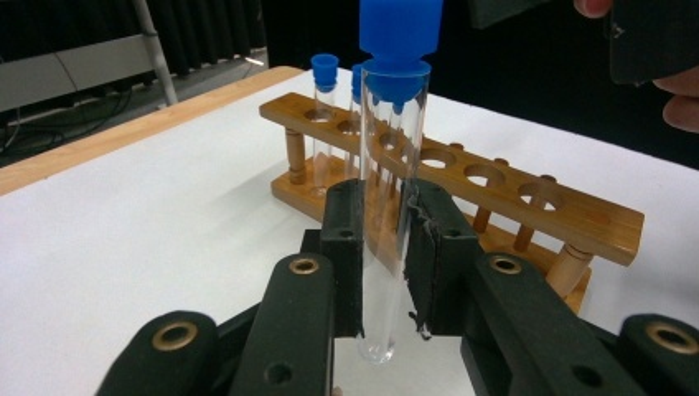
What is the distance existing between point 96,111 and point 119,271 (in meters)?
1.99

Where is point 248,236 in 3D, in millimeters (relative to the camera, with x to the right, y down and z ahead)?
(-79, 29, 278)

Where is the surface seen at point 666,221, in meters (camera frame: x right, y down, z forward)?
(0.265, 0.019, 0.297)

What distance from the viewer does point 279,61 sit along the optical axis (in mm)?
1470

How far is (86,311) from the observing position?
0.740 feet

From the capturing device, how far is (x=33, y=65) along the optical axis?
4.258 feet

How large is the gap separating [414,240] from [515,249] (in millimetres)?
193

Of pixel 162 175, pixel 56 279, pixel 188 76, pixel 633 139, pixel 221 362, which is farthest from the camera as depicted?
pixel 188 76

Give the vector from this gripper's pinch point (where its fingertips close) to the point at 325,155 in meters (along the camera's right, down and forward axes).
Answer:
(-0.029, -0.041, 0.171)

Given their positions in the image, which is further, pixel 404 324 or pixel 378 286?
pixel 404 324

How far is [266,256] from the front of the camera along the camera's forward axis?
263 mm

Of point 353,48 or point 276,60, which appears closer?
point 353,48

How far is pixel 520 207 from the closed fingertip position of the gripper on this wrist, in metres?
0.10

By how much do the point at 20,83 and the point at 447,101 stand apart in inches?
62.74

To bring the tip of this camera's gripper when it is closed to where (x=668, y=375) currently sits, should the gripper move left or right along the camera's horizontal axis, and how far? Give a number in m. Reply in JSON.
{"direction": "right", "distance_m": 0.034}

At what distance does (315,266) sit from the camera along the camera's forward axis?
0.234 ft

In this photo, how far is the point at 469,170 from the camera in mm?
207

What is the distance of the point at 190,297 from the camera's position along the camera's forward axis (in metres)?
0.23

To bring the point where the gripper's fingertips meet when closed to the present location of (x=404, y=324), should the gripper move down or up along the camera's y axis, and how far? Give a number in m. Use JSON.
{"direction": "down", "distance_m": 0.070}

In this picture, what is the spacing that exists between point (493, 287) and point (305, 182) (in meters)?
0.26

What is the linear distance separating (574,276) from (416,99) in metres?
0.17

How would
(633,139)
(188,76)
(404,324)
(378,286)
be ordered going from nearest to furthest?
(378,286)
(404,324)
(633,139)
(188,76)

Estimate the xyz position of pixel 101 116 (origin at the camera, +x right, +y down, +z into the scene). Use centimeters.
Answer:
(-123.9, -41.1, 177.2)

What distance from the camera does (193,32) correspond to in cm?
209.6

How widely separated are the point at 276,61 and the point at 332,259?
154.7 cm

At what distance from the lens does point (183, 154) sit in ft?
1.21

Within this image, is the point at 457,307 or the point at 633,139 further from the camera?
the point at 633,139
